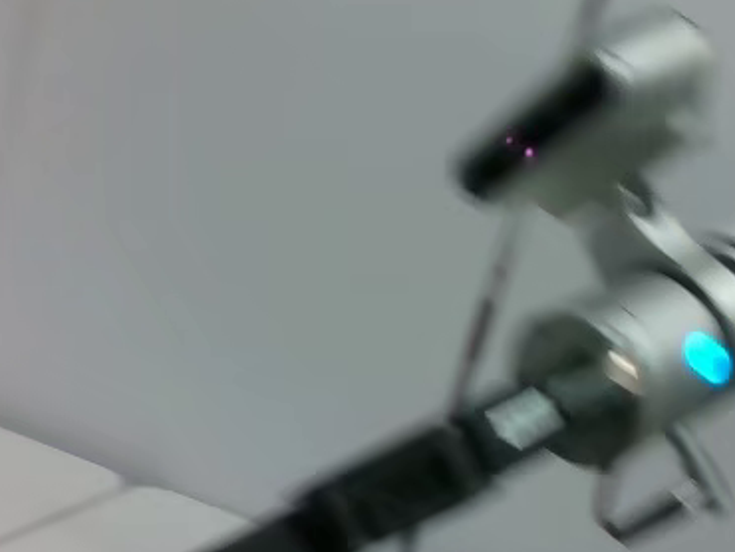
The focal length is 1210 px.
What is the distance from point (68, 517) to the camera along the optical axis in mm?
725

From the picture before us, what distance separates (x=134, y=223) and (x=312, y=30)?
182 millimetres

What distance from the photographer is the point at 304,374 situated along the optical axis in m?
0.824

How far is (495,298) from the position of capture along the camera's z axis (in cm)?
79.8

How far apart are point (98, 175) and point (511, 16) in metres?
0.302

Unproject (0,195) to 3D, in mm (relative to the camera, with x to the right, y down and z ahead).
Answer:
(-262, -57, 863)

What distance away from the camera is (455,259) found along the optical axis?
0.800m

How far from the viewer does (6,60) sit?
85.7 cm

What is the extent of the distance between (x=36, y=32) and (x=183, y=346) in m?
0.243

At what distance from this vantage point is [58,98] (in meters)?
0.850

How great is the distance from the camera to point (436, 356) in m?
0.806

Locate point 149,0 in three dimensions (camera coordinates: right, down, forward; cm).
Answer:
(-14.9, -18.8, 83.4)

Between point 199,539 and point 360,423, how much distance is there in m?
0.137

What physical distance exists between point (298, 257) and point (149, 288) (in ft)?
0.362

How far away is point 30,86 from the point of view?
2.802 ft

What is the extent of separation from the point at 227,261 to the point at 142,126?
4.38 inches

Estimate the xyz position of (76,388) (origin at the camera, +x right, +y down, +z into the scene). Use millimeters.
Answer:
(-208, 80, 858)

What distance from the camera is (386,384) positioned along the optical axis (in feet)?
2.669
